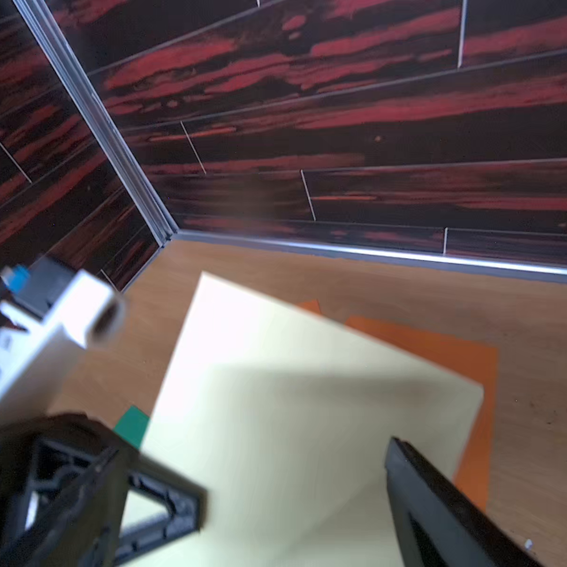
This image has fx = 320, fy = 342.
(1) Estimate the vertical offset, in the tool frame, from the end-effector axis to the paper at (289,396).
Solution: Down: 2.3 centimetres.
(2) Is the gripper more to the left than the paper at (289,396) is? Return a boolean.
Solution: True
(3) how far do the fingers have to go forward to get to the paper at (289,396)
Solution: Approx. 4.7 centimetres.
